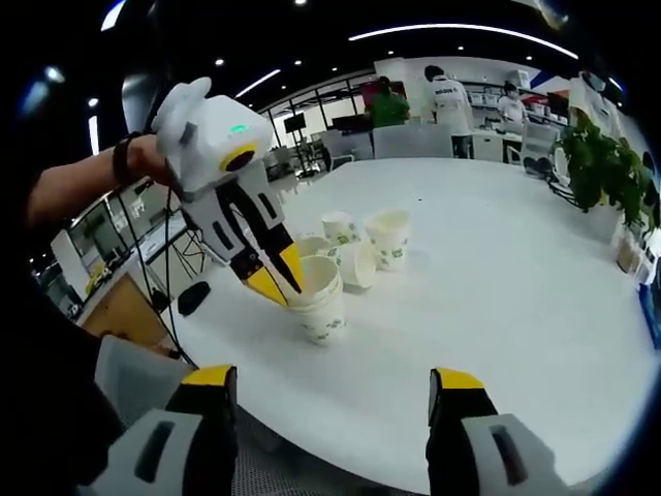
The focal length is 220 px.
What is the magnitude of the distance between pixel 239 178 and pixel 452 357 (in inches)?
11.61

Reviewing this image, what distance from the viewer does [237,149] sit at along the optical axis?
11.1 cm

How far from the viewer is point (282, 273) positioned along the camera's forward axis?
0.209 meters

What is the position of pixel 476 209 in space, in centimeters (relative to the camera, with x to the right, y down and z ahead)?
(36.8, -14.4, 45.3)

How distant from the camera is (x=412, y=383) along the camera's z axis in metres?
0.204

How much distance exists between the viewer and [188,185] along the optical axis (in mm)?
119

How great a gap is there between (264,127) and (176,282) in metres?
2.354

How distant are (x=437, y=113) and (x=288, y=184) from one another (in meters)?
3.336

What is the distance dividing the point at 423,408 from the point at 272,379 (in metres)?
0.190

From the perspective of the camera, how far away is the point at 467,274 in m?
0.304

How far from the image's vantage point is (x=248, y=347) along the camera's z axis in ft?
0.991

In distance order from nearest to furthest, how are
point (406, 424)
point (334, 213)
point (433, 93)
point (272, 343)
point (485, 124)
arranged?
1. point (406, 424)
2. point (272, 343)
3. point (334, 213)
4. point (433, 93)
5. point (485, 124)

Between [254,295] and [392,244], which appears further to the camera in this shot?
[254,295]

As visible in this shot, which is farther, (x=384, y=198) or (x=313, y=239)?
(x=384, y=198)

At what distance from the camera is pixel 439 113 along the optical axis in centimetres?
160.3

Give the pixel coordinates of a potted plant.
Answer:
[599,155]

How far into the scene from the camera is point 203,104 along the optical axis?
90mm

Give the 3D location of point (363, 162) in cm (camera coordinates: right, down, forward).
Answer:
(17.0, -57.4, 110.9)
